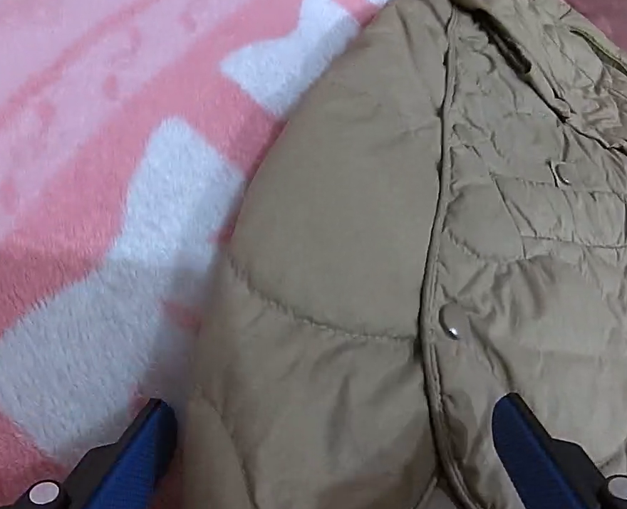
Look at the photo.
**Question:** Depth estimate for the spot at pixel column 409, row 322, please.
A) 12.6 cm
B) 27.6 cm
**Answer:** A

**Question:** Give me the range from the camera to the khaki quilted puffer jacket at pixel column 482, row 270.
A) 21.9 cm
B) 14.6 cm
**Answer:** B

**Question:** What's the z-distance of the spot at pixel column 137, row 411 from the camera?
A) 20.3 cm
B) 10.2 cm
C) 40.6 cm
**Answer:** B

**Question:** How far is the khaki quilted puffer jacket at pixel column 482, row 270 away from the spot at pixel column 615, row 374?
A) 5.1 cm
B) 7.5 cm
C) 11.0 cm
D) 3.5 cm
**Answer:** B

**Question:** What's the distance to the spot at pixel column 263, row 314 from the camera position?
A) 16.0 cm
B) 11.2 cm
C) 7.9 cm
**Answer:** B

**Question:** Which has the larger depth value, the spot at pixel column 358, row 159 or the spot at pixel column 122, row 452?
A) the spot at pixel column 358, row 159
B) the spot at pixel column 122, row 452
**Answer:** A

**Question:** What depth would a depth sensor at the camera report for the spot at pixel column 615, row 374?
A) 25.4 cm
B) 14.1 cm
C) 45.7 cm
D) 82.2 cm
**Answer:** B

